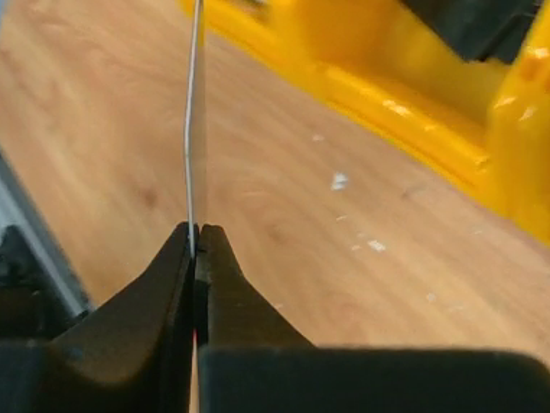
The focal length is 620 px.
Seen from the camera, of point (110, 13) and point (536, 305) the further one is point (110, 13).
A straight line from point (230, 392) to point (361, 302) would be twelve inches long.
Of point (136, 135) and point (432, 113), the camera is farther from point (136, 135).
